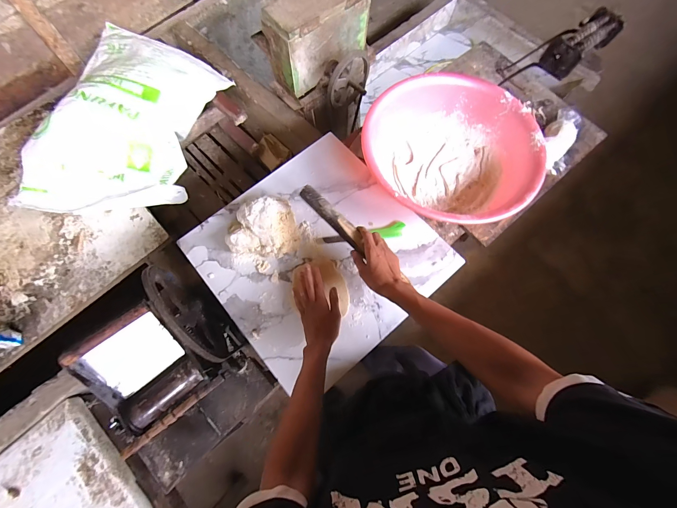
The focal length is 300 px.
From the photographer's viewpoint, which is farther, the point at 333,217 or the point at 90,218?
the point at 90,218

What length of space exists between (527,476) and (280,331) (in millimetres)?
486

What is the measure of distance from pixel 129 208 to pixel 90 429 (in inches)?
25.19

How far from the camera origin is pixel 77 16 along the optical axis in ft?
3.54

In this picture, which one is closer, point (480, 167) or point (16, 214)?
point (480, 167)

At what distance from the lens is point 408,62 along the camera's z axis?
2.01 metres

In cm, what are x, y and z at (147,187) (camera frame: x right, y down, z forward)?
(-60.0, -20.8, 92.6)

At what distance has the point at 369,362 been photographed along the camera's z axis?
1.25 m

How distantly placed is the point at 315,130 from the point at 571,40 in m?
0.79

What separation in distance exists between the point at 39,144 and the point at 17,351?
578 millimetres

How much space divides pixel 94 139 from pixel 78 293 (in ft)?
1.51

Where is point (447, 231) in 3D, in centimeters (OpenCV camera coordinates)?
(27.5, -5.8, 74.8)

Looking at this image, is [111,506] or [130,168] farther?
[130,168]

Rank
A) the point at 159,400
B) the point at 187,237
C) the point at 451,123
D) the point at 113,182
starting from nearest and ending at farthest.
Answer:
the point at 159,400 → the point at 187,237 → the point at 451,123 → the point at 113,182

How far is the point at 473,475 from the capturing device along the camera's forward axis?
0.30 meters

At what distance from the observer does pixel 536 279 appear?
5.758ft

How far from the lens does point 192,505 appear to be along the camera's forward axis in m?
1.15

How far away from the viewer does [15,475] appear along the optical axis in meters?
0.75

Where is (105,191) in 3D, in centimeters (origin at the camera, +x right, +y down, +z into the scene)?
(-72.6, -19.3, 91.8)

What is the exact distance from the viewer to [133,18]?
1202mm

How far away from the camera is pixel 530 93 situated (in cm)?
87.3

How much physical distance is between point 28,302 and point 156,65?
0.81m

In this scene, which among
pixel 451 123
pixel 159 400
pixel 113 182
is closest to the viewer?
pixel 159 400
